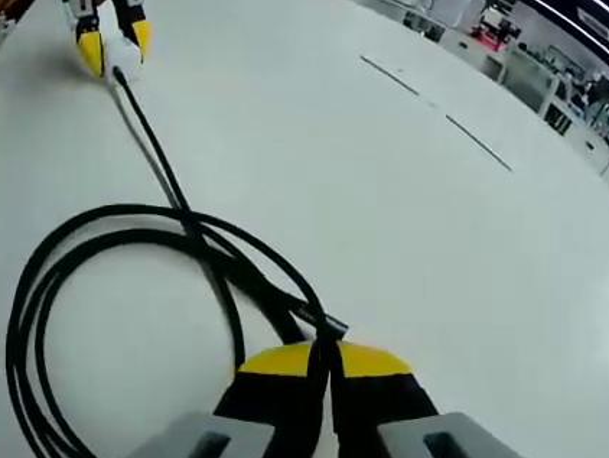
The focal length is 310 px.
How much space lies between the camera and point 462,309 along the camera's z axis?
0.571ft

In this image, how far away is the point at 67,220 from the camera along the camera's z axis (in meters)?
0.14

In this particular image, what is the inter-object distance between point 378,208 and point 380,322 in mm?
88

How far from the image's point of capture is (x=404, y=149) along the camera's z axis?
0.913 ft

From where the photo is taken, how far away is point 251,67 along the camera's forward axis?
317 mm

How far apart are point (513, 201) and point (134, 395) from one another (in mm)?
366

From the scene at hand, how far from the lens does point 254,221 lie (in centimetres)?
17.9

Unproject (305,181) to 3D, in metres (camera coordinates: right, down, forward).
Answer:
(0.000, -0.034, 0.213)

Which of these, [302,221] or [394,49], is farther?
[394,49]

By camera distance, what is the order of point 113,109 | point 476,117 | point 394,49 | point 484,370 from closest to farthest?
point 484,370, point 113,109, point 476,117, point 394,49

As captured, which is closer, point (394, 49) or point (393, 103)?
point (393, 103)

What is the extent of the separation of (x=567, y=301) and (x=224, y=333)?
0.30 metres

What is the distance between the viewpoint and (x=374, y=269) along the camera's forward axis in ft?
0.59

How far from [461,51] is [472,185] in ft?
7.42

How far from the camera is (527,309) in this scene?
0.19m

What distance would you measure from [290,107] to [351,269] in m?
0.17

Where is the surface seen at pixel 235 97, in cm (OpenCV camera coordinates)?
(-6.6, -12.3, 26.4)

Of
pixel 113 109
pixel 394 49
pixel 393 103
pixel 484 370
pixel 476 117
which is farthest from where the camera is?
pixel 394 49

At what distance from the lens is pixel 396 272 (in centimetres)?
18.2

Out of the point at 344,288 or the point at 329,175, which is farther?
the point at 329,175

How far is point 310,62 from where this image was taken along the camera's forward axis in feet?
1.21

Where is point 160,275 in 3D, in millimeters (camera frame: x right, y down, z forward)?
(-74, 24, 143)
